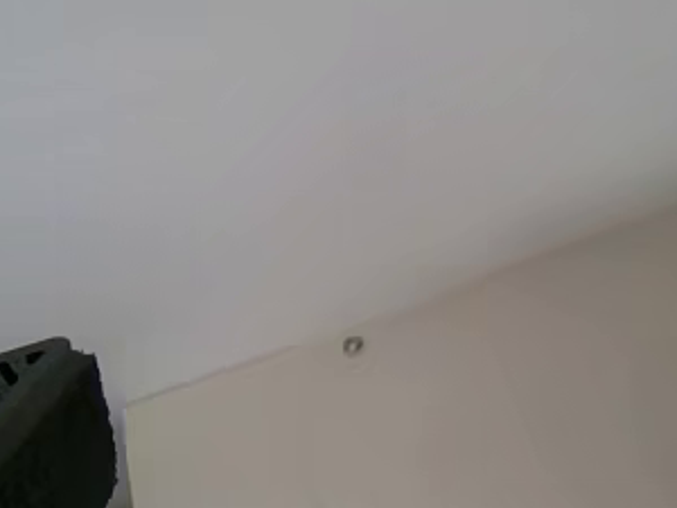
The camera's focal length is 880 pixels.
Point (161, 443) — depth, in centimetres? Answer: Estimated at 62.6 centimetres.
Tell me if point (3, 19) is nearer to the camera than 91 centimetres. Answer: Yes
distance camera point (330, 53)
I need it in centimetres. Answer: 47.6 centimetres, roughly.
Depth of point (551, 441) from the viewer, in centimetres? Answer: Maybe 55.2 centimetres.
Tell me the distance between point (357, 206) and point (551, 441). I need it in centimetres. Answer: Around 19.5 centimetres, point to point.
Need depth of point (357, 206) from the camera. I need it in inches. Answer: About 22.1 inches from the camera.
